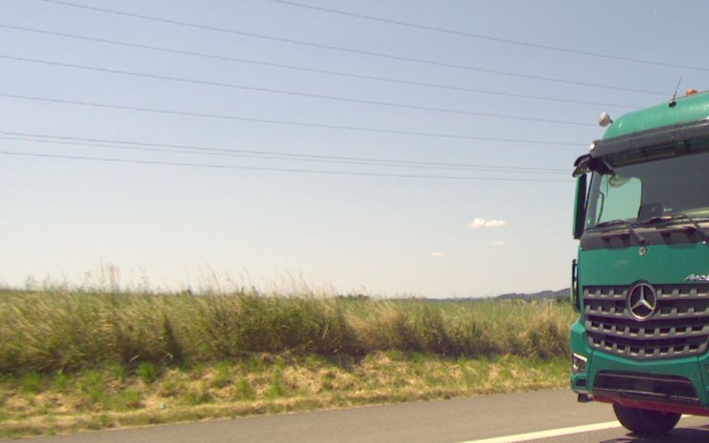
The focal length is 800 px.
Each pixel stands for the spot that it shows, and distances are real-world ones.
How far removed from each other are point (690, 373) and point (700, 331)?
39cm

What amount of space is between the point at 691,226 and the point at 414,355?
9.28m

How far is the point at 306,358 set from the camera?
48.4 ft

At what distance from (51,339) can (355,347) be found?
5.23 meters

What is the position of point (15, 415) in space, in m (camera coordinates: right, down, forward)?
(-4.48, 2.53, 11.44)

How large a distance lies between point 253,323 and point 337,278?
1.90m

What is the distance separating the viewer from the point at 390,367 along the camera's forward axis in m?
15.1

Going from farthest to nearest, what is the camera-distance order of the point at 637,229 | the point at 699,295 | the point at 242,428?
1. the point at 242,428
2. the point at 637,229
3. the point at 699,295

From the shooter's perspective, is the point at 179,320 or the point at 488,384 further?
the point at 179,320

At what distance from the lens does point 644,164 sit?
8.67 m

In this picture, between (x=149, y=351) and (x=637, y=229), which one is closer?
(x=637, y=229)

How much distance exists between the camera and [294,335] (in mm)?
15189

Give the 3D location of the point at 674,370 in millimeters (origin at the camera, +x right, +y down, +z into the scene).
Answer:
(3052, 1354, 7180)

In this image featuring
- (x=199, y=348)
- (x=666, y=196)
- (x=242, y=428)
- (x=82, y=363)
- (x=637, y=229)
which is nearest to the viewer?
(x=637, y=229)

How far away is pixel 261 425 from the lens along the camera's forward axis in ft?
32.2

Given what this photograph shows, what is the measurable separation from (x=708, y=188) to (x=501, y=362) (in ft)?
29.0

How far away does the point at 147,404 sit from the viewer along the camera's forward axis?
12.3 m

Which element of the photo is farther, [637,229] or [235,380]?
[235,380]

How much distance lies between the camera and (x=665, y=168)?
9014mm

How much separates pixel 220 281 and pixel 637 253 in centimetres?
904

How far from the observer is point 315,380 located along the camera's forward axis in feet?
46.2

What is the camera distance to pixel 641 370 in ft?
24.7

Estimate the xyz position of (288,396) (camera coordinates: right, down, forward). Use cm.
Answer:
(-104, 270, 1298)
